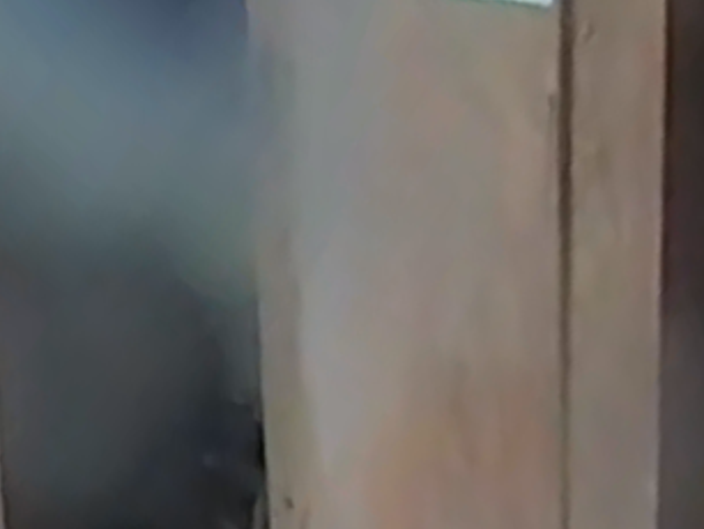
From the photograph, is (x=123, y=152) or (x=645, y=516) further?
(x=123, y=152)

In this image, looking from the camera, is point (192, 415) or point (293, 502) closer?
point (293, 502)

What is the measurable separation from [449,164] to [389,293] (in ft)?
0.37

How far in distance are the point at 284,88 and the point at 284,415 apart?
322 millimetres

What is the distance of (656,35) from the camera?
104.7 centimetres

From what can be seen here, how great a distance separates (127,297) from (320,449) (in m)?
0.57

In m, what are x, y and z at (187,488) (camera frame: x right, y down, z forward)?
(-0.199, 0.270, 1.897)

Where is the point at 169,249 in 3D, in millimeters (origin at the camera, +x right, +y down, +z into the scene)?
(-222, -17, 1894)

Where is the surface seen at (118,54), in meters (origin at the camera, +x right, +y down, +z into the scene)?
(-0.275, -0.249, 1.827)

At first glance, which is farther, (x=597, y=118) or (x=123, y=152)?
(x=123, y=152)

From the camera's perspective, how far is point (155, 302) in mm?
1901

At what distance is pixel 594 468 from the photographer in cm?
114.8

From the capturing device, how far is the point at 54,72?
1956 mm

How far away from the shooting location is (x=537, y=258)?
1.14 m

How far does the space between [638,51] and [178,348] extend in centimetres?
96.3

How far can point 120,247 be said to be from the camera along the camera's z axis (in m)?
1.94

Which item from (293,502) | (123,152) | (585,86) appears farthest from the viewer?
(123,152)

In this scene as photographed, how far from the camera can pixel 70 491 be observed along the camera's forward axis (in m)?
1.90

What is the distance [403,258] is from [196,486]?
0.78 meters

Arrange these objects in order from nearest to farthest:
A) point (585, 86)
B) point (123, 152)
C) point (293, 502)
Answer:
point (585, 86)
point (293, 502)
point (123, 152)

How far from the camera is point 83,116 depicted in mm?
1925

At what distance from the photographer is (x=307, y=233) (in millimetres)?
1402

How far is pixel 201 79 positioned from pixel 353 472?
0.54 meters
